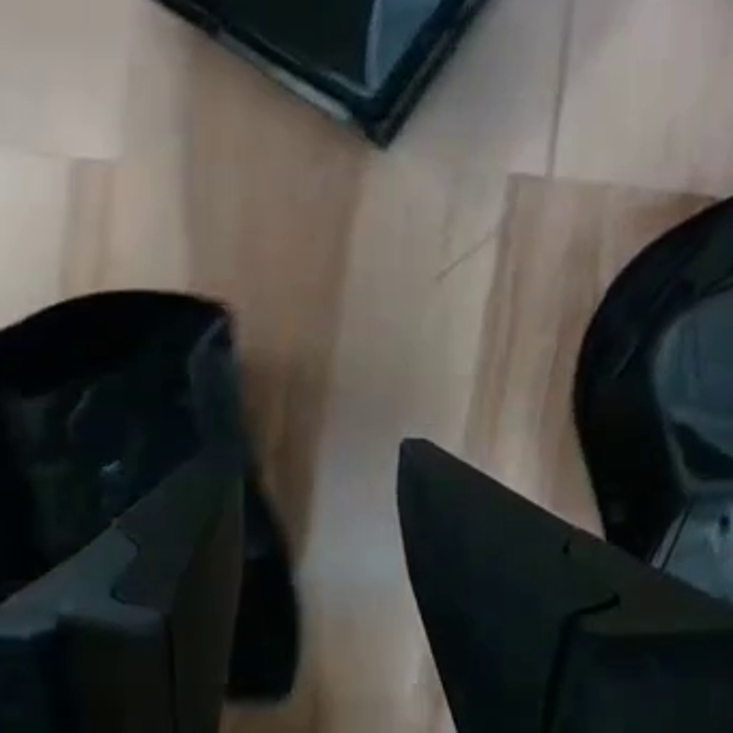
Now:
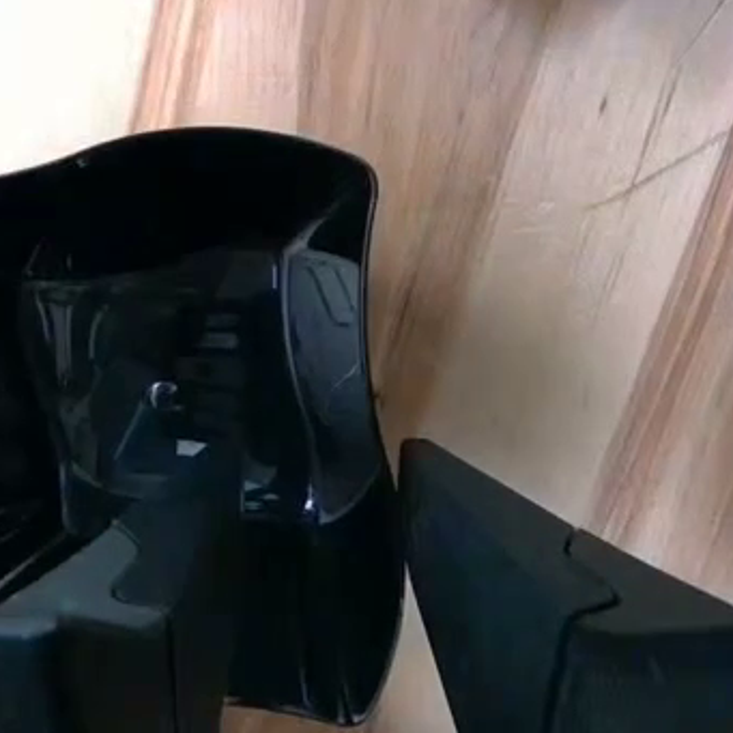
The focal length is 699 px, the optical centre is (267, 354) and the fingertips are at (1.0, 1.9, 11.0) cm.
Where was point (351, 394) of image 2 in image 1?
[244, 458]
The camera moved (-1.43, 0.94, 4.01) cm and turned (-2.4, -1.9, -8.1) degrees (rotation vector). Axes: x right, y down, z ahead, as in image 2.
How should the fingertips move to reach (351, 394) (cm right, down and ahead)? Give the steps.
Match in image 1: (244, 458)
Lens distortion: small
Without the rotation = (244, 458) rotated by (2.4, 1.9, 8.1) degrees = (255, 426)
Shift in x = 255 − 351 = -96 px
Pixels from centre = 255 − 267 = -12 px
Depth = (focal length × move right − pixels from centre × move ahead) ÷ shift = (699 × (-1.43) − (-12) × 4.01) ÷ (-96) = (-999.57 − (-48.12)) ÷ (-96) = -951.45 ÷ (-96) = 9.9 cm
Right of the camera = (x − centre x) × depth ÷ focal length = (351 − 267) × 9.9 ÷ 699 = 1.2 cm
Down from the camera = (y − centre y) × depth ÷ focal length = (394 − 354) × 9.9 ÷ 699 = 0.6 cm
From the fingertips = (right, down, depth) − fingertips = (1.2, 0.6, 9.9) − (1.0, 1.9, 11.0) = (0.2, -1.3, -1.1) cm
Is that point where the fingertips would close? maybe
